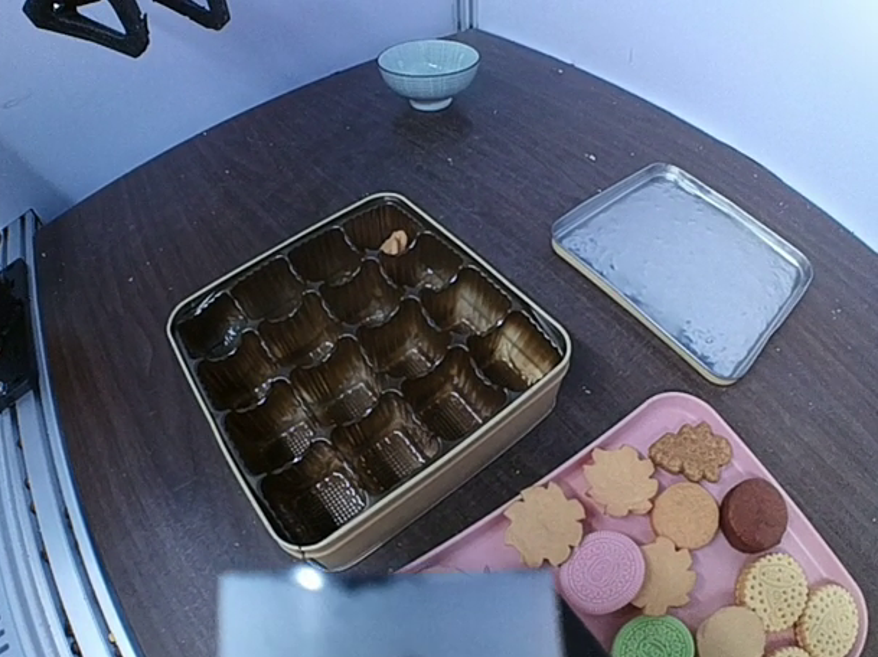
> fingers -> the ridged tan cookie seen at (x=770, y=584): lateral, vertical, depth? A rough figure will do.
19 cm right; 12 cm down; 7 cm forward
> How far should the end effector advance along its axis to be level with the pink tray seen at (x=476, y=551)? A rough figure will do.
11 cm
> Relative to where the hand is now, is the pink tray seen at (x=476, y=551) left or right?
right
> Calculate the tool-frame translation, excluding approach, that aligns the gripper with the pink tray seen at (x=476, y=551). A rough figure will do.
3 cm right; 11 cm down
